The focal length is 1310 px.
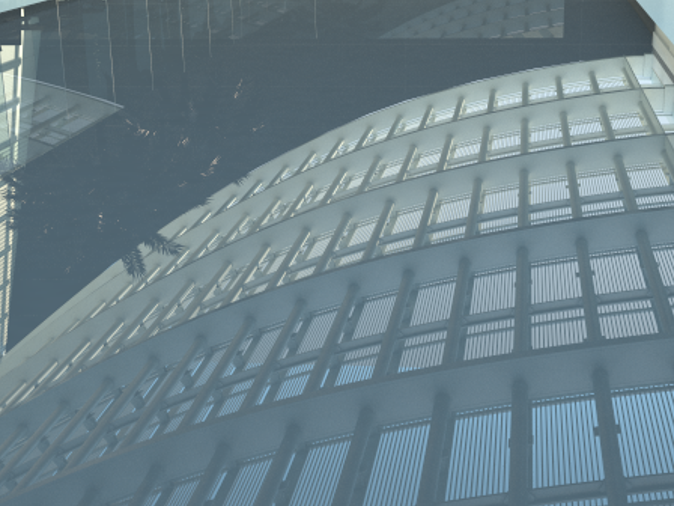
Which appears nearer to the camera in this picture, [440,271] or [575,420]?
[575,420]

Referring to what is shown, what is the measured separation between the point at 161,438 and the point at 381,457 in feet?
2.35

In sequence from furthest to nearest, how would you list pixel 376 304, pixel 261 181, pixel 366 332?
1. pixel 261 181
2. pixel 376 304
3. pixel 366 332

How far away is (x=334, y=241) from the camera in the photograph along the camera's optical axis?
21.2 feet

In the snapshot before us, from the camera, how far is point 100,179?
793 cm

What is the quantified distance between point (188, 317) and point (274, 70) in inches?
287

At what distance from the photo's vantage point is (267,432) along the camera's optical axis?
4188 millimetres

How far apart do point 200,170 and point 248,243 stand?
1.77m

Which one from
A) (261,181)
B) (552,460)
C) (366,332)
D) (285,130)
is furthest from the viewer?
(285,130)

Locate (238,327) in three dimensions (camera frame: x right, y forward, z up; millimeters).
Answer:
(-391, 5215, -299)

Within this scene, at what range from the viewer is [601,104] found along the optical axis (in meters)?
10.2

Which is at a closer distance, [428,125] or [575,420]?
[575,420]

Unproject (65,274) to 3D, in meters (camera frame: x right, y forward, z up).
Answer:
(-1.23, 6.00, -0.10)

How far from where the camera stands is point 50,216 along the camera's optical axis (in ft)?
23.2

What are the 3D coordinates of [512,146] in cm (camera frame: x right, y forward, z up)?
(115, 865, 68)

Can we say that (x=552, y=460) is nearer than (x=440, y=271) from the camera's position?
Yes

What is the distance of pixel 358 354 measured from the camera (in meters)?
4.88

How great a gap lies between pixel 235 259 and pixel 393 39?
28.6ft

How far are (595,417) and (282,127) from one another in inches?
220

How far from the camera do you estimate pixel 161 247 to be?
6.41m

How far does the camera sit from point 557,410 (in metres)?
4.31

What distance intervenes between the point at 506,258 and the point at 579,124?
140 inches

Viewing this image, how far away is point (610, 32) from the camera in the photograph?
48.6ft
